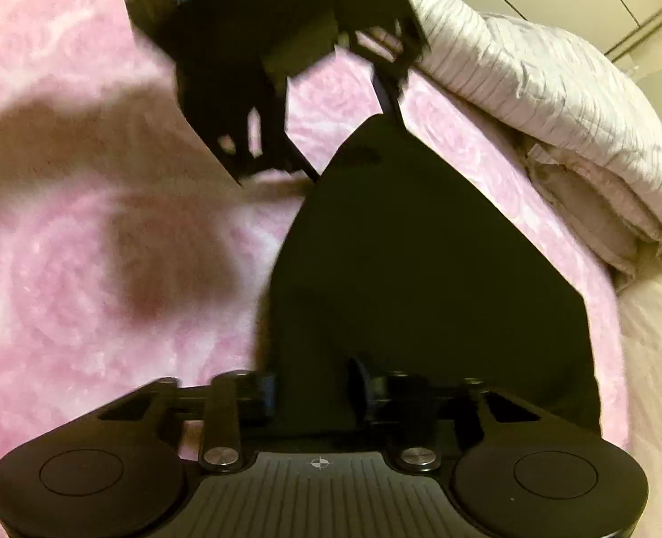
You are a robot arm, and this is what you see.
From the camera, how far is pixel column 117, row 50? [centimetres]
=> 16.2 cm.
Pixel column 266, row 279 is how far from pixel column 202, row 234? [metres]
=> 0.037 m.
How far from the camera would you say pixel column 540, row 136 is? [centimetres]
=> 39.7 cm.
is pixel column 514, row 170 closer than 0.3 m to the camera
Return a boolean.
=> False
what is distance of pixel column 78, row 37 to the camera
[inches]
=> 5.8 in.
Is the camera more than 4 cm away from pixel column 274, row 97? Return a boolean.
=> True
